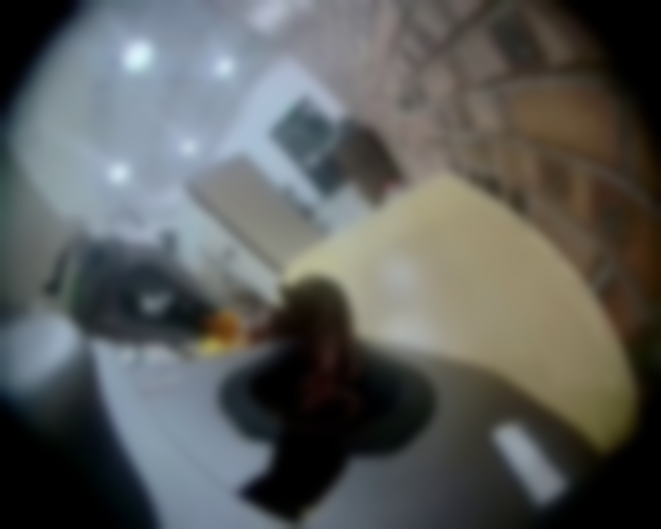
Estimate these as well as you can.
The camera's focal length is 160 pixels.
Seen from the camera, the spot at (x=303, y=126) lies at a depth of 12.8 feet.
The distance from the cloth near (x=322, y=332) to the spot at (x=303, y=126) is 18.6 feet.
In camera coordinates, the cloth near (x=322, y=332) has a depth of 0.3 feet.
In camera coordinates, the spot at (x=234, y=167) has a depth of 5.0 feet.
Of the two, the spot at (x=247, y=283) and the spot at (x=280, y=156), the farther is the spot at (x=280, y=156).
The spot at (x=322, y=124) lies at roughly 12.5 feet from the camera.
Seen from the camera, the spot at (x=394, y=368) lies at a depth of 0.2 feet.
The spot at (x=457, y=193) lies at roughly 0.8 feet from the camera.
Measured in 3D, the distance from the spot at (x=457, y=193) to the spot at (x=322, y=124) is 17.4 feet.
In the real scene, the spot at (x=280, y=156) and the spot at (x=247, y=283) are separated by 14.2 feet, point to point.
